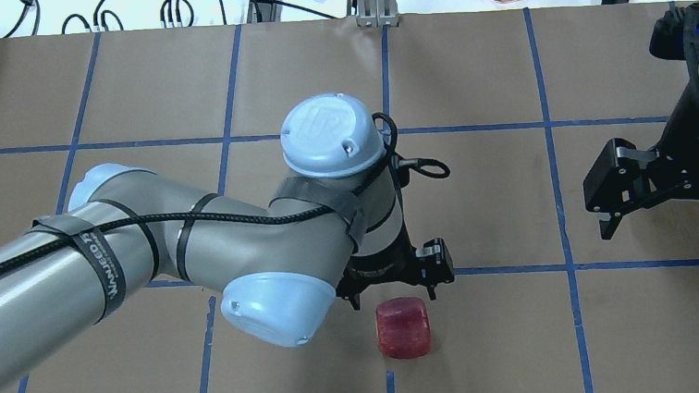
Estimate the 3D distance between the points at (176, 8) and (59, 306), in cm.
93.5
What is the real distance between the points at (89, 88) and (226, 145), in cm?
26.7
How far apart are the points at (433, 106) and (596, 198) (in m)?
0.537
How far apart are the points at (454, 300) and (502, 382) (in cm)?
12.5
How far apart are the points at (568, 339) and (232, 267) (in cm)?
50.4
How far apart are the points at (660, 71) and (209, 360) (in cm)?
79.9
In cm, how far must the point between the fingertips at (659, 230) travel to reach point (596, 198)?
9.2
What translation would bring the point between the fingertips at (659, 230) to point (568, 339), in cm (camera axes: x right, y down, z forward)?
0.2, 11.8, 27.2
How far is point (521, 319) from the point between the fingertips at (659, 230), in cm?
30.7
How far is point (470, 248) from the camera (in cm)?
89.3
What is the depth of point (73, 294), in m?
0.408
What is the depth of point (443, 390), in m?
0.811
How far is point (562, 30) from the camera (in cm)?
104.1
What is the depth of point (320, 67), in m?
1.039
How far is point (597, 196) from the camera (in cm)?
50.2
